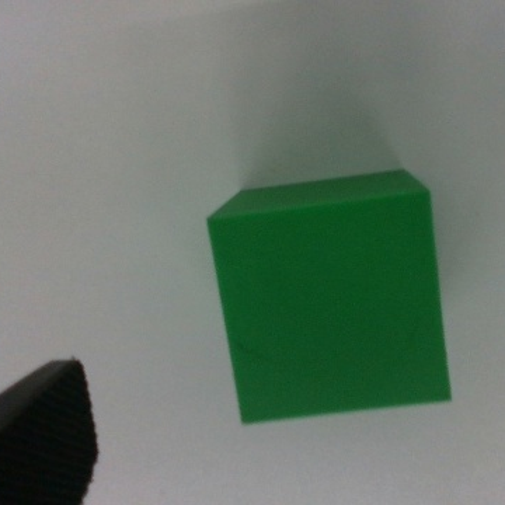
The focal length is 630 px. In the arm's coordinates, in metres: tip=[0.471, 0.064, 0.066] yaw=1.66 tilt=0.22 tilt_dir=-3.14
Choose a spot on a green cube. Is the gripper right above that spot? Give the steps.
Green cube: at (326, 257)
Going straight down, the gripper lands at: (341, 385)
Offset right in the image ≈ -0.003 m
Offset up in the image ≈ 0.029 m
Image right, in the arm's axes = (cos(yaw), sin(yaw)) = (cos(1.66), sin(1.66)) = (-0.089, 0.996)
Image up, in the arm's axes = (-sin(yaw), cos(yaw)) = (-0.996, -0.089)
Move = offset right * image right + offset up * image up = -0.003 * (-0.089, 0.996) + 0.029 * (-0.996, -0.089) = (-0.029, -0.006) m
New position = tip + move = (0.471, 0.064) + (-0.029, -0.006) = (0.442, 0.058) m
Distance to move = sqrt((-0.029)^2 + (-0.006)^2) = 0.030 m
Lined up (within 0.02 m)? 0.030 >= 0.02, so no
